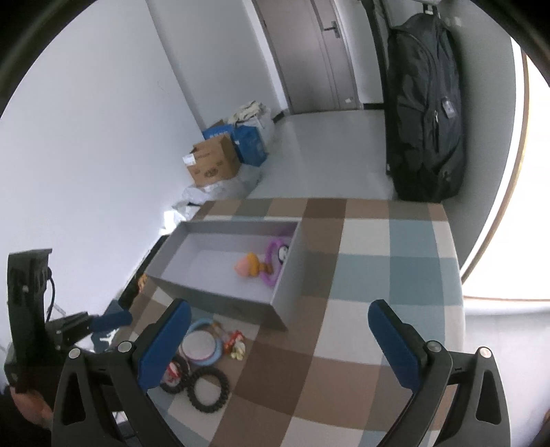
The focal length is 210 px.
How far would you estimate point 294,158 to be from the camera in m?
1.407

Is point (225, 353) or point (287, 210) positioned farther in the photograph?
point (287, 210)

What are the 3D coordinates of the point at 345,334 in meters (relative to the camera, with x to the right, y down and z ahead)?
(0.063, 0.091, 0.183)

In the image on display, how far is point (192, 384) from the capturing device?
0.574 ft

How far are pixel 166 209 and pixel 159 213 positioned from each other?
0.055 metres

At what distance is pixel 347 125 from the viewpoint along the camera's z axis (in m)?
1.661

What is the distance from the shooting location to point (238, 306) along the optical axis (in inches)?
7.25

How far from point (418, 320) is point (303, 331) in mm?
118

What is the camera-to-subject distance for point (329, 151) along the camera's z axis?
53.30 inches

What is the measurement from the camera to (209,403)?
0.159 meters

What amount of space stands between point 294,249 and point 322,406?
15.2 cm

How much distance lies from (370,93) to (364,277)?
2.396 m

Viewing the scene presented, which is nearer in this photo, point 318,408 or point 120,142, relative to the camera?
point 318,408

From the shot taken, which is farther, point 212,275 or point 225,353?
point 212,275

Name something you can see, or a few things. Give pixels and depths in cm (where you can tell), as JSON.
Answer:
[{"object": "small red-and-yellow trinket", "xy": [235, 344], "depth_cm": 19.5}, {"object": "large black backpack", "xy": [424, 110], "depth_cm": 26.0}, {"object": "purple ring bracelet", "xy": [275, 256]}, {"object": "checked tablecloth", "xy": [378, 261], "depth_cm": 22.7}, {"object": "grey open box", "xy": [220, 295], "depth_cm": 17.8}, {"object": "blue ring bracelet", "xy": [218, 350]}]

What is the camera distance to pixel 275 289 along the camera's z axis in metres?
0.168

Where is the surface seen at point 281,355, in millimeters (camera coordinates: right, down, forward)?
(1, 113, 186)

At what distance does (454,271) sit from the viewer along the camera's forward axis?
0.179 meters
